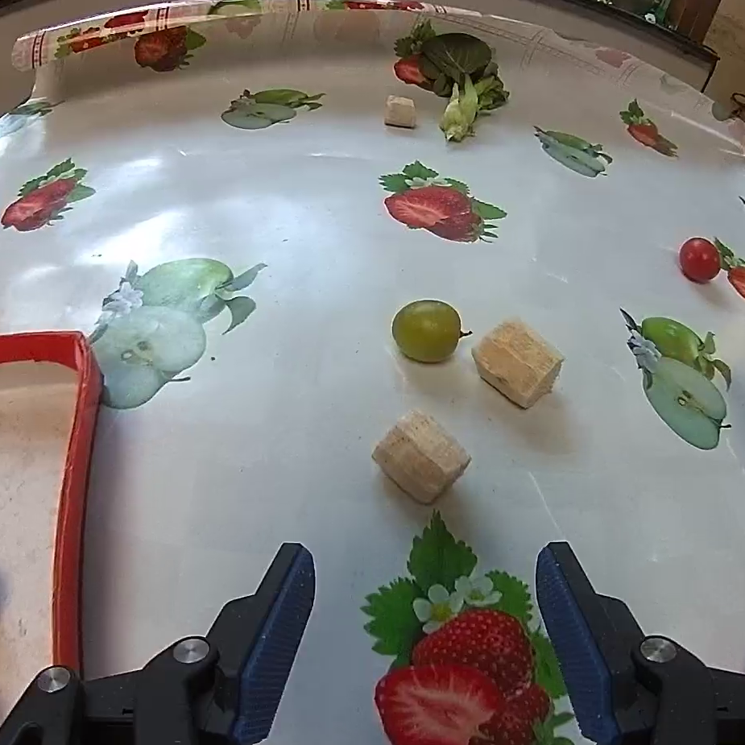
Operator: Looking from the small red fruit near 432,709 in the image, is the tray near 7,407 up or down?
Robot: up
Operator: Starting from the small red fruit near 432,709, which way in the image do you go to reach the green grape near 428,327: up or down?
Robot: up
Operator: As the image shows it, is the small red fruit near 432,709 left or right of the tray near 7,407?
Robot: right
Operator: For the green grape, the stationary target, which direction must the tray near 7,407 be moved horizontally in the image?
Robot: right
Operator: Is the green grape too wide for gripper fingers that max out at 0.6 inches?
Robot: yes
